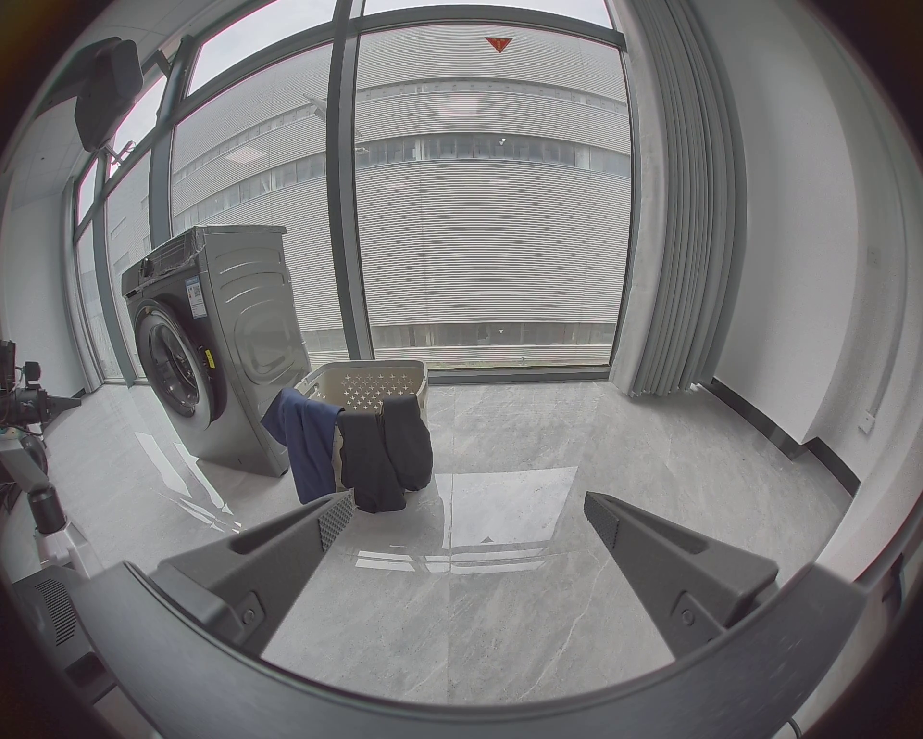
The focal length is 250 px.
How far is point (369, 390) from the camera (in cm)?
82.4
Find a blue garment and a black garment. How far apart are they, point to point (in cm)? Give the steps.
Blue garment: pixel (299, 422), depth ≈ 54.5 cm
Black garment: pixel (408, 445), depth ≈ 57.0 cm
Gap in the image plane ≈ 27.9 cm
Depth gap = 57.0 - 54.5 = 2.5 cm
Distance = √(gap in the image plane² + depth gap²) = √(27.9² + 2.5²) = 28.0 cm
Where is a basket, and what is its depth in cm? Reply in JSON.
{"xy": [357, 386], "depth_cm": 81.6}
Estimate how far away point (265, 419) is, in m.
0.596
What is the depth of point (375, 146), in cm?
89.9
